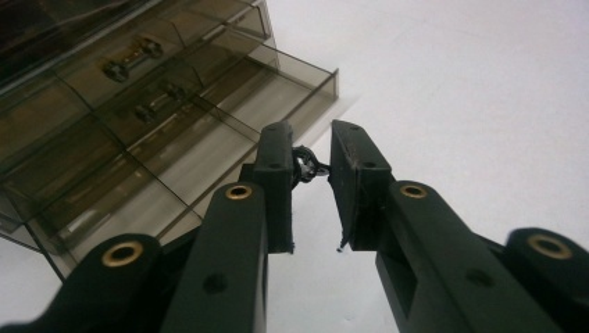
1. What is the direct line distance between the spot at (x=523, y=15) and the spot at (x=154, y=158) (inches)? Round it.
Roughly 14 in
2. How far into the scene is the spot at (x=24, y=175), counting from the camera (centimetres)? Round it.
Roughly 17 cm
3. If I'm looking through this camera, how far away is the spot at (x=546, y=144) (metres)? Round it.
Roughly 0.20 m
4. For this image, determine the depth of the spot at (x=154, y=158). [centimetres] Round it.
Roughly 24 cm
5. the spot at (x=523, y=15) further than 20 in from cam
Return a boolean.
False
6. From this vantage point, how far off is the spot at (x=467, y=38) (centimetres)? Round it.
Roughly 28 cm
